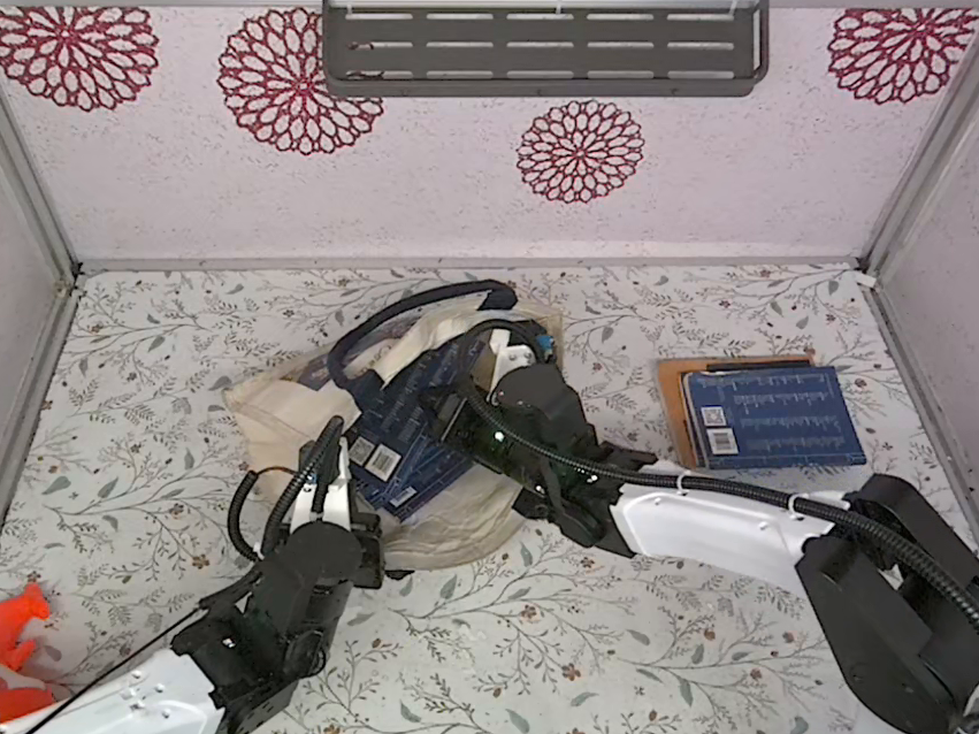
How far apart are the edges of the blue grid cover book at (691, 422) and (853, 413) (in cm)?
19.3
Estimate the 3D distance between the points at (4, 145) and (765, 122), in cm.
97.4
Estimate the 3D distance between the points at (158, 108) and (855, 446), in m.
0.94
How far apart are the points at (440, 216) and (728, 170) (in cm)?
40.2
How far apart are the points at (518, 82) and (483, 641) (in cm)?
60.5
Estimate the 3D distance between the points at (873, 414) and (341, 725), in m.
0.74
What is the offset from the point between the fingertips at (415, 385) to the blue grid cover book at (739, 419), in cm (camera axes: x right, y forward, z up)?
38.5, 14.4, -4.7
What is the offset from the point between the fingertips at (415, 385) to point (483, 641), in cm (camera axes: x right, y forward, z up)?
7.0, 0.4, -26.5
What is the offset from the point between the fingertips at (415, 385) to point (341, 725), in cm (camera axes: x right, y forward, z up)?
-7.2, -4.7, -33.0
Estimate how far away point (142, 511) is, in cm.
98.5
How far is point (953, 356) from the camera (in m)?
1.10
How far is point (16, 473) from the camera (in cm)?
103.6
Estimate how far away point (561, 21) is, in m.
0.96
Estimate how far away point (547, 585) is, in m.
0.93
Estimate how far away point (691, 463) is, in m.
1.01
